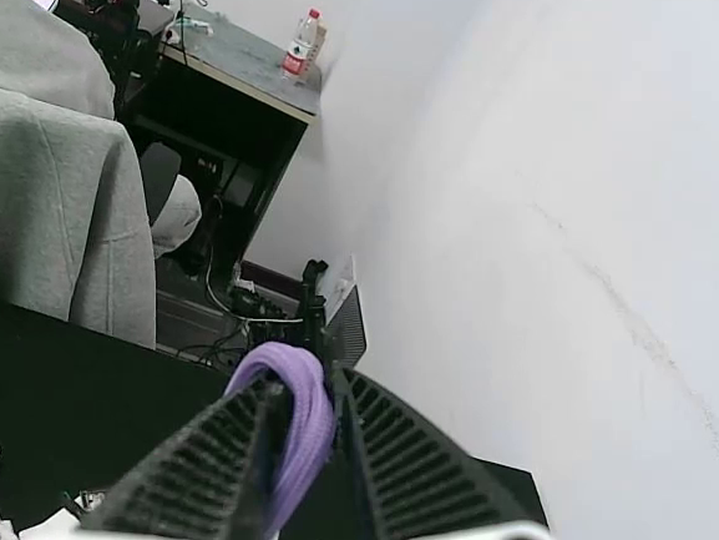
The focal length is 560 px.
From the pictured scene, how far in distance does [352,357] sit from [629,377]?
3.516 feet

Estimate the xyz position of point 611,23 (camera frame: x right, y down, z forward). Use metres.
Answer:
(0.446, -0.438, 1.018)

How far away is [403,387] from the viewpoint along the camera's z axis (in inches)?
51.92

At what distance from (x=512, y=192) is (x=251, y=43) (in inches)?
50.44

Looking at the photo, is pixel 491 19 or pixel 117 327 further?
pixel 491 19

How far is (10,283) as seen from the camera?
1.888 ft

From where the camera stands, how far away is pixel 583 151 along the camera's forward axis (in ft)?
3.167

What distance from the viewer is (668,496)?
605mm

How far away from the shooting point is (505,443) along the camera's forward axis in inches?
35.05

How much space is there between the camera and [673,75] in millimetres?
820

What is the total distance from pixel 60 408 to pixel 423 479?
0.478 meters

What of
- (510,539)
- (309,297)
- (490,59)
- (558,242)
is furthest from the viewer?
(309,297)

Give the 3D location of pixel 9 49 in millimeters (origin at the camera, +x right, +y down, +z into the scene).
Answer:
(-337, -212, 535)

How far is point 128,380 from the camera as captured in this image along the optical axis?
53.3 centimetres

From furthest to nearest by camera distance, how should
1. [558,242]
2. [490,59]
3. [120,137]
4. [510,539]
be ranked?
[490,59] > [558,242] > [120,137] > [510,539]

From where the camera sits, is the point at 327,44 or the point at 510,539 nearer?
the point at 510,539

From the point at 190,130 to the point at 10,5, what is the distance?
4.550ft

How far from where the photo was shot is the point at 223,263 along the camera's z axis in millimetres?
2209

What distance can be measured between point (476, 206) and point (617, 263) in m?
0.516

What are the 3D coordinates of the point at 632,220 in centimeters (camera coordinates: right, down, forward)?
(38.0, -6.9, 79.9)

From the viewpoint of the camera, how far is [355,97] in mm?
2000

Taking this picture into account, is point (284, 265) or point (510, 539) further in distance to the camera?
point (284, 265)

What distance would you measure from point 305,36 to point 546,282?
4.498 feet
